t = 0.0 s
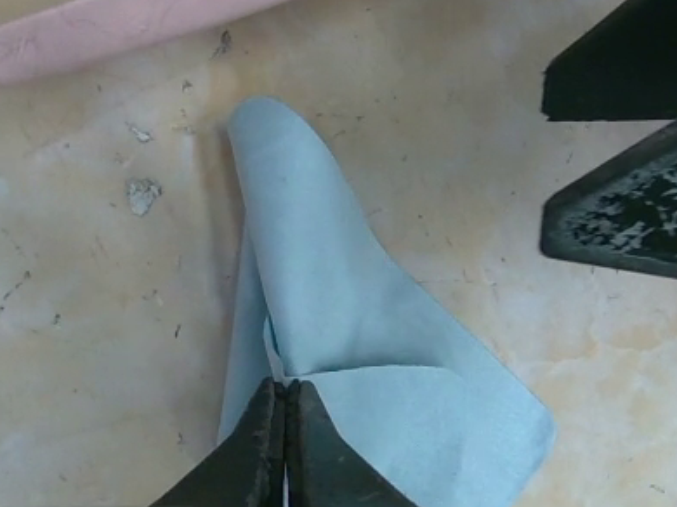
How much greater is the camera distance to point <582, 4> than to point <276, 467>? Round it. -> About 4 in.
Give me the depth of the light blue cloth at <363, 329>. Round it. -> About 7 in.
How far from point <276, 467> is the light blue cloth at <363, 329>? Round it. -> About 3 in.
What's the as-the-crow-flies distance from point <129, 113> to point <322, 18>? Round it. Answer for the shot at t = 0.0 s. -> About 2 in.
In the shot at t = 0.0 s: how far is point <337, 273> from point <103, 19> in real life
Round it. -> About 3 in.
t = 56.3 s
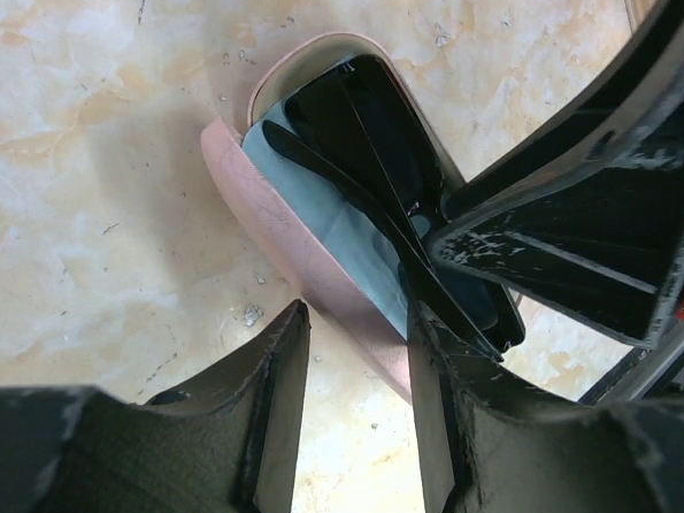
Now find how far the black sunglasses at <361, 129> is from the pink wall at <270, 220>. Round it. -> About 2 in.
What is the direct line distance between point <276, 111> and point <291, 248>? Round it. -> About 2 in.
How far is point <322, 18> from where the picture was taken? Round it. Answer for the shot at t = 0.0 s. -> About 7 in.
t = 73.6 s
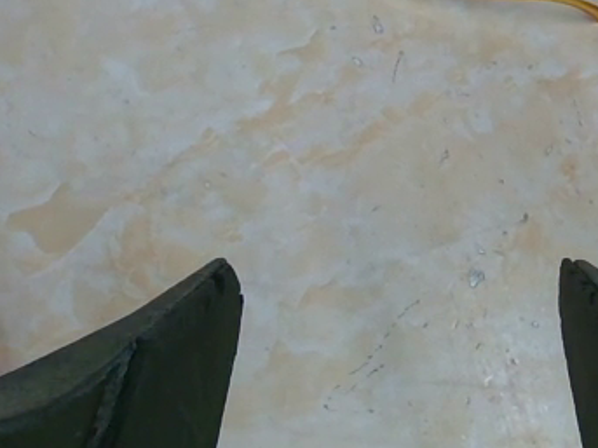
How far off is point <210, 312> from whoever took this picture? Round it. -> About 5 in.
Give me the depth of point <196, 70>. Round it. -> About 14 in.
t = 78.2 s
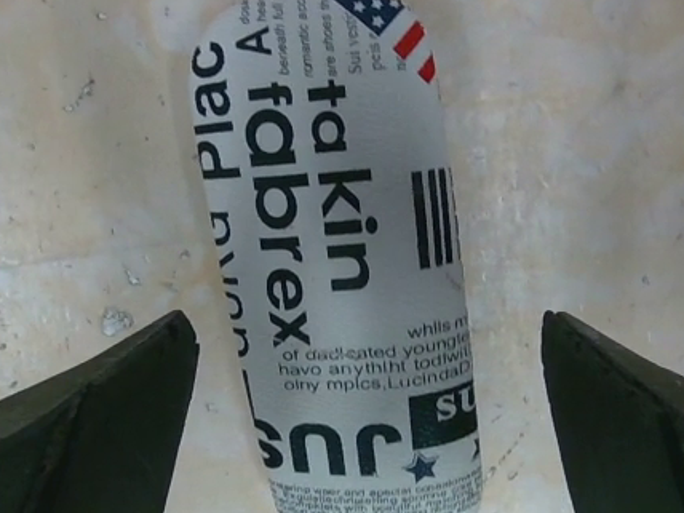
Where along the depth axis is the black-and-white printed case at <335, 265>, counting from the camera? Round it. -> About 6 in.
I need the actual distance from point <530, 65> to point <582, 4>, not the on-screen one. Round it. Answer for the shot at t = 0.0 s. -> About 1 in.
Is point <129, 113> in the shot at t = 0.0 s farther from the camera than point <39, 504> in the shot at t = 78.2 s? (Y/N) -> Y.
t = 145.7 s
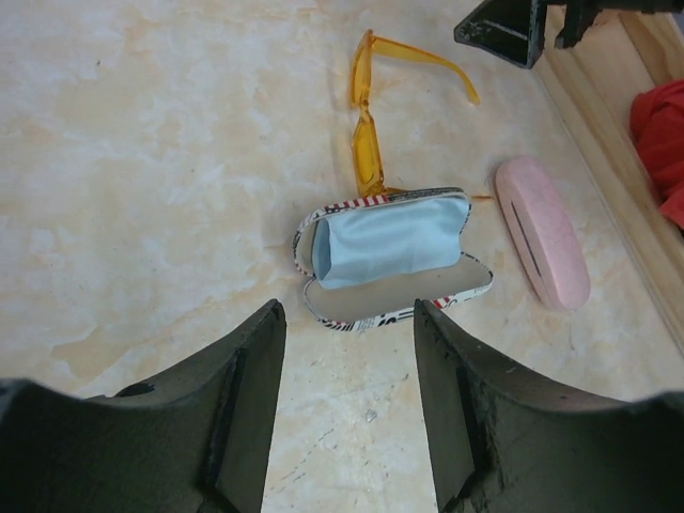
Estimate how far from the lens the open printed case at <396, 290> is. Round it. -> About 14 in.
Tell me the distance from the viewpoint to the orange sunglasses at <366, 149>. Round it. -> About 14 in.
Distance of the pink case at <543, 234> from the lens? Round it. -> About 15 in.
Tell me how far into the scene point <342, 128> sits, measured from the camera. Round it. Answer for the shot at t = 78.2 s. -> About 6 in.
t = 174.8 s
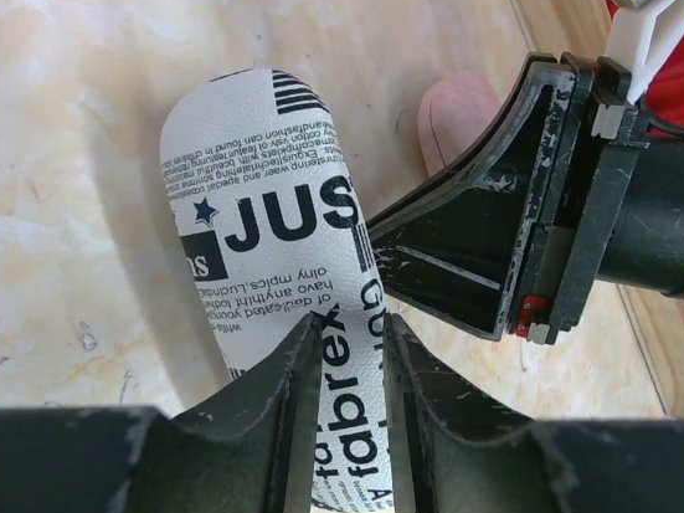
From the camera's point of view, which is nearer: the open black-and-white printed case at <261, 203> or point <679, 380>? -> The open black-and-white printed case at <261, 203>.
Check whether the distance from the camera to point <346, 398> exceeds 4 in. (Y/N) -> Y.
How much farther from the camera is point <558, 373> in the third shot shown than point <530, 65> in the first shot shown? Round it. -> 5 in.
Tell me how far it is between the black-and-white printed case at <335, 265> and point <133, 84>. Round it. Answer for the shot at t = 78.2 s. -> About 3 in.
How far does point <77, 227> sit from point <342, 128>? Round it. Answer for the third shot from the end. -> About 3 in.
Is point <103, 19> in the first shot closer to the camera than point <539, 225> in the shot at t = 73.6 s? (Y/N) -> Y.
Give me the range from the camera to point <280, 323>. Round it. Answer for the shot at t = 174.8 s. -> About 6 in.
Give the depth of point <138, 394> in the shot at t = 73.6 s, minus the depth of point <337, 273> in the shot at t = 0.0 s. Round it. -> -3 in.
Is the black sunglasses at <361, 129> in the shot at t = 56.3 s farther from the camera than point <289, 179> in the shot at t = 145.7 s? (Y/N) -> N.
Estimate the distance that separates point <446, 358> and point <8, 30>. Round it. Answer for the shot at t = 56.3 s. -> About 6 in.
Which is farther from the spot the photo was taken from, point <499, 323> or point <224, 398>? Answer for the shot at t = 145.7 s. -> Point <499, 323>.
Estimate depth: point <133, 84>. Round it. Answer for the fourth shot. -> About 7 in.
